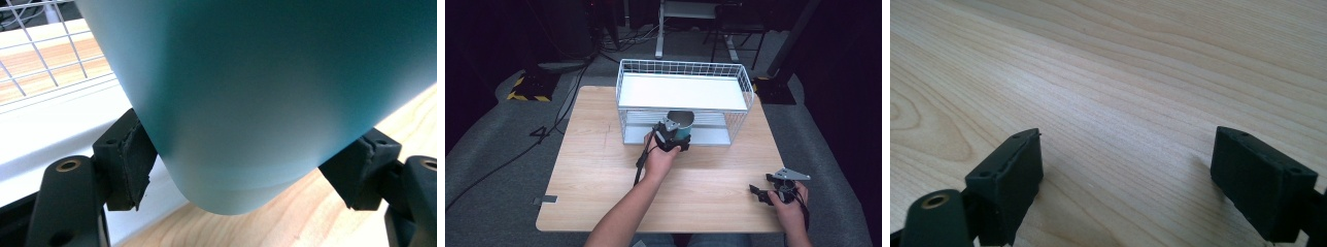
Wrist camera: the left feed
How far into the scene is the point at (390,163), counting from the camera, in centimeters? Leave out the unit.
7.3
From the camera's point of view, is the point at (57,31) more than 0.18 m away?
Yes.
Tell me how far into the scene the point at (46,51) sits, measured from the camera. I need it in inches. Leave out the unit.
10.1
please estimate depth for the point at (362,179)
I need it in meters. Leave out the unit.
0.075
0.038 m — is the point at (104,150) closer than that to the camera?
No.
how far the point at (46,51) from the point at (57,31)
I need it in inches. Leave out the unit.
1.9
